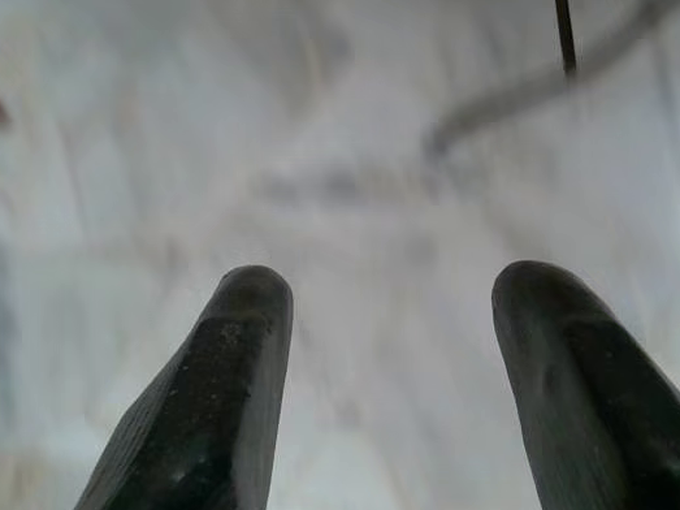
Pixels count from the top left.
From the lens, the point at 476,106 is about 34.1in away.
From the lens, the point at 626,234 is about 30.7in away.
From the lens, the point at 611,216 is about 31.1in away.
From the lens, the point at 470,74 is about 34.9in away.
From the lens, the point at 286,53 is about 37.9in away.
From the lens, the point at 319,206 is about 33.2in away.
